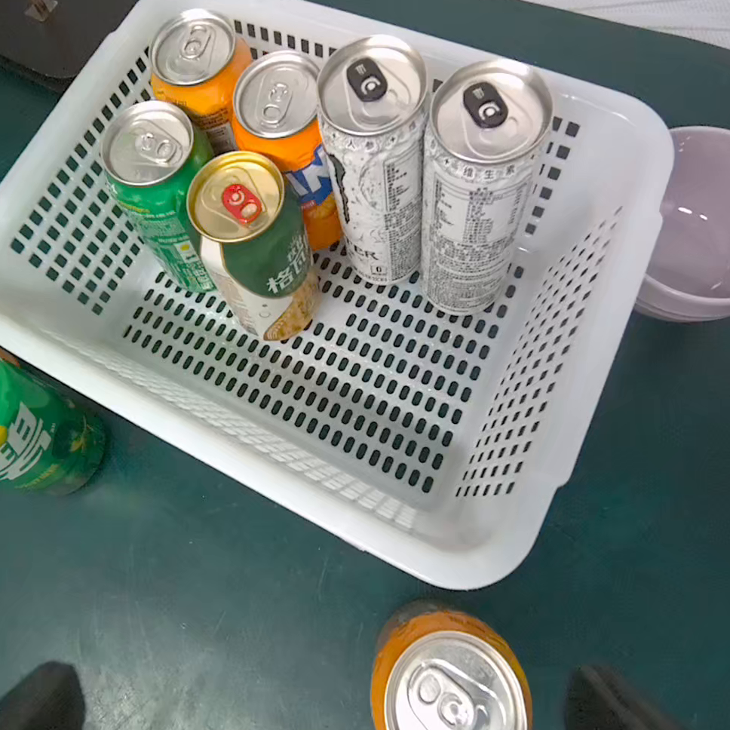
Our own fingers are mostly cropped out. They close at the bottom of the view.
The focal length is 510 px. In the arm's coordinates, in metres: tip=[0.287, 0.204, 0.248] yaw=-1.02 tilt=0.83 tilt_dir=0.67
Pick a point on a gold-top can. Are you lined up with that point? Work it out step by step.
Gold-top can: pixel (237, 197)
Spot straight below the gripper: (360, 637)
Error right in the image ≈ -0.057 m
Error up in the image ≈ 0.209 m
Image right, in the arm's axes = (cos(yaw), sin(yaw)) = (cos(-1.02), sin(-1.02)) = (0.523, -0.852)
Image up, in the arm's axes = (-sin(yaw), cos(yaw)) = (0.852, 0.523)
Move = error right × image right + error up × image up = -0.057 × (0.523, -0.852) + 0.209 × (0.852, 0.523) = (0.148, 0.158) m
Goal = tip + move = (0.287, 0.204) + (0.148, 0.158) = (0.435, 0.362) m
Distance to move = √(0.148² + 0.158²) = 0.216 m
Lined up (within 0.02 m)? 0.216 ≥ 0.02, so no
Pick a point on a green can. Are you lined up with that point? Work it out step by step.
Green can: pixel (154, 145)
Spot straight below the gripper: (360, 637)
Error right in the image ≈ -0.107 m
Error up in the image ≈ 0.246 m
Image right, in the arm's axes = (cos(yaw), sin(yaw)) = (cos(-1.02), sin(-1.02)) = (0.523, -0.852)
Image up, in the arm's axes = (-sin(yaw), cos(yaw)) = (0.852, 0.523)
Move = error right × image right + error up × image up = -0.107 × (0.523, -0.852) + 0.246 × (0.852, 0.523) = (0.154, 0.220) m
Goal = tip + move = (0.287, 0.204) + (0.154, 0.220) = (0.441, 0.424) m
Distance to move = √(0.154² + 0.220²) = 0.269 m
Lined up (within 0.02 m)? 0.269 ≥ 0.02, so no
